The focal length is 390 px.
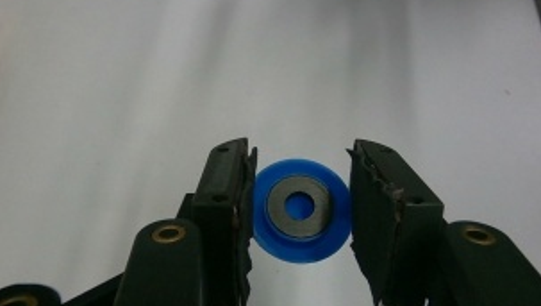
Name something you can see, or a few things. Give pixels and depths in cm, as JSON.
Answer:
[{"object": "roller", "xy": [300, 221], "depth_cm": 8.6}]

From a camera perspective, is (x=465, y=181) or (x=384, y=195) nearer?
(x=384, y=195)

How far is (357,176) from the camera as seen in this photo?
0.089 m

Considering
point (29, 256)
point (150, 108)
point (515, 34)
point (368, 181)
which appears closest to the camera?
point (368, 181)

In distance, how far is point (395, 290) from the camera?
7.5 cm

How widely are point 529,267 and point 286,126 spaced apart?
0.526ft

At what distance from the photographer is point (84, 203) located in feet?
0.638

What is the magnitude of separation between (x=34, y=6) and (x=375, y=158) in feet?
0.895

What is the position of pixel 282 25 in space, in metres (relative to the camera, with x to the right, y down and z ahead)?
(0.008, -0.081, 0.251)

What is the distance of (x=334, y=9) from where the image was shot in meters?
0.257

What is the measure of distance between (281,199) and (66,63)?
0.209m

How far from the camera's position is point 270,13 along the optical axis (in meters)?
0.256

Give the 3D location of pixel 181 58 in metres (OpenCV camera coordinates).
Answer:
(-0.055, -0.058, 0.239)

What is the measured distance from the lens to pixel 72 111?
22.1 centimetres

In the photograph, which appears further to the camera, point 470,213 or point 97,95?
point 97,95

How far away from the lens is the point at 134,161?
0.673 ft

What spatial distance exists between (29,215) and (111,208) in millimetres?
41

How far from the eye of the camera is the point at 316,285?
6.90 inches
